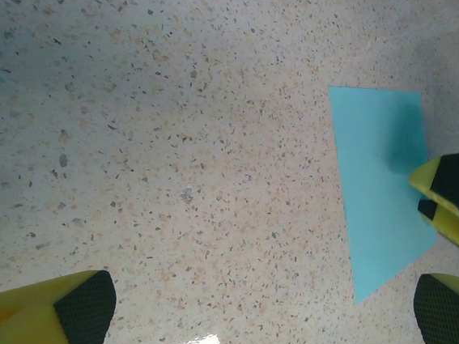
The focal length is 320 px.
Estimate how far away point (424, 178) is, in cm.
29.9
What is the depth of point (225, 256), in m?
0.194
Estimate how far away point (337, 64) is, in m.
0.285
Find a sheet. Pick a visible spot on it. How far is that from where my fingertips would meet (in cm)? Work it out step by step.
Where the fingertips would meet: pixel (263, 287), depth ≈ 9.3 cm
Sheet: pixel (380, 180), depth ≈ 32.4 cm
Ahead = object depth - fingertip depth = 32.4 - 9.3 = 23.1 cm
Right of the fingertips ≈ 12.4 cm
Down from the fingertips ≈ -2.5 cm
Total distance = √(ahead² + right² + down²) = √(23.1² + 12.4² + (-2.5)²) = 26.3 cm
